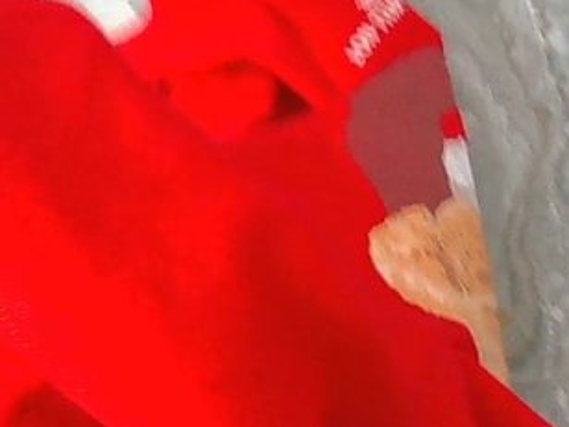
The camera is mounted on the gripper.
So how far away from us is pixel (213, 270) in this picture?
8cm
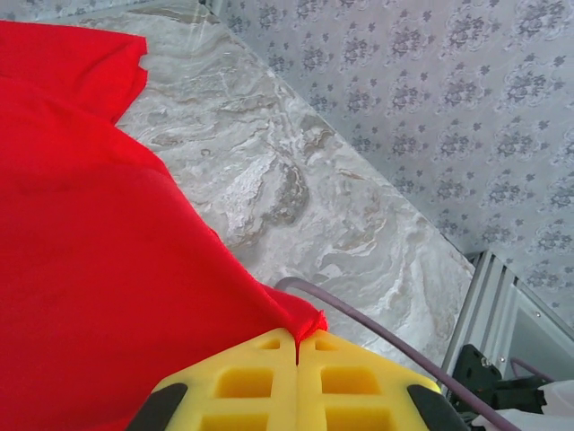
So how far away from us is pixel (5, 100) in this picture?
37cm
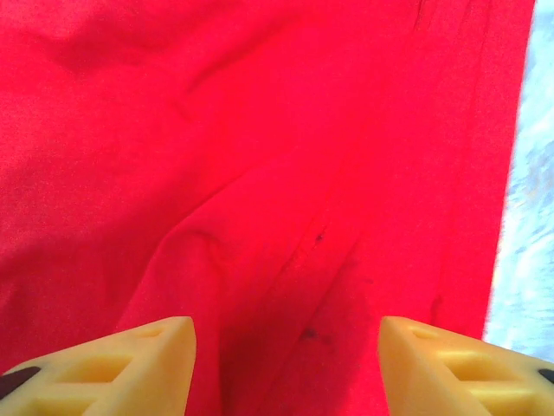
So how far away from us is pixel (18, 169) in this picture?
16cm
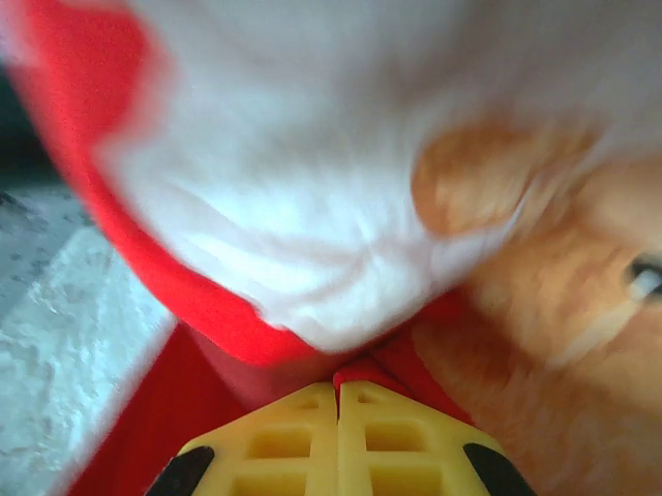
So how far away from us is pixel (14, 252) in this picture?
60cm
